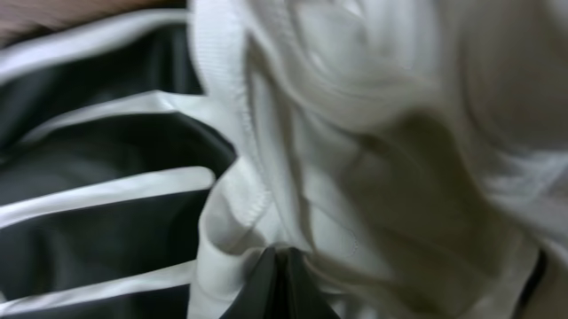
How far away does the spot at (287, 277) sit from the point where this was shot? [inches]
Answer: 2.9 in.
Farther one, the spot at (514, 44) or the spot at (82, 115)?
Answer: The spot at (514, 44).
Is it the spot at (225, 97) or the spot at (446, 128) that's closer to the camera?
Answer: The spot at (225, 97).
Looking at this photo, what's the depth of the spot at (106, 207)? [inches]
Answer: 5.3 in.
Depth of the spot at (213, 132) from the viewer? [inches]
Answer: 5.6 in.
Taking depth into account, what's the distance between the spot at (446, 128) and the spot at (106, 207)? [inches]
Answer: 7.1 in.
